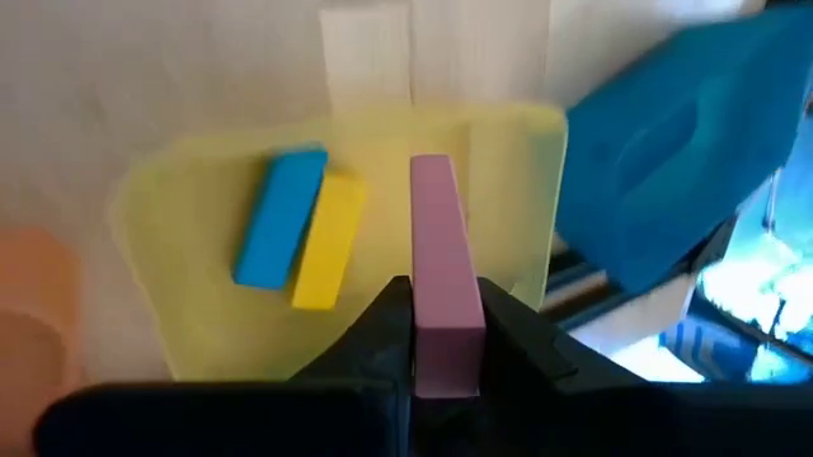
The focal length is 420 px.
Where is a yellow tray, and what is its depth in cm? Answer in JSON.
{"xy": [233, 329], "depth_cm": 22.5}
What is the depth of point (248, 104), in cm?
18.6
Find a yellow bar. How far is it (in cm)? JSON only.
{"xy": [339, 202], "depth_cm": 20.6}
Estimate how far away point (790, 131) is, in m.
0.31
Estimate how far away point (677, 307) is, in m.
0.48
